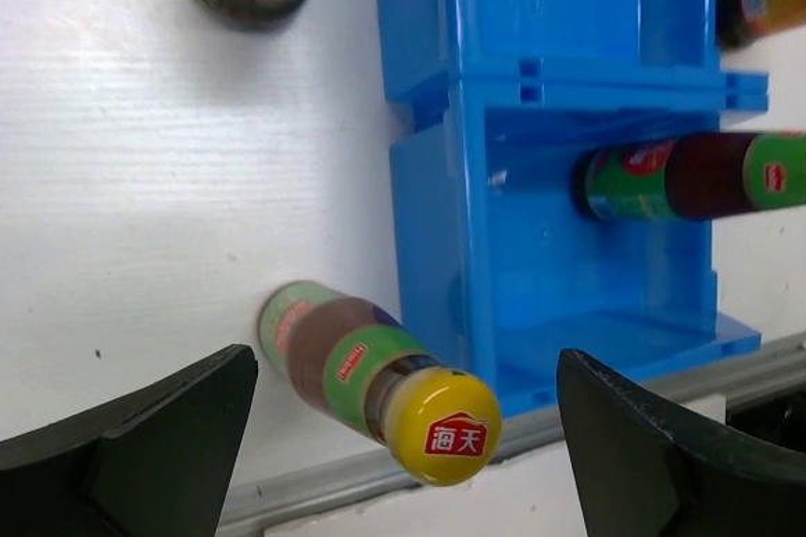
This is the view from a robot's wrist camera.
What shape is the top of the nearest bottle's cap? The top of the cap is round.
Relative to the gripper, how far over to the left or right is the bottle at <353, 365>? Left by 0.018 m
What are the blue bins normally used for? Storing and organising items
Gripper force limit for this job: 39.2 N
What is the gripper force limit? The gripper force limit is 39.2 N.
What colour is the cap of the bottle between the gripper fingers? The cap is yellow.
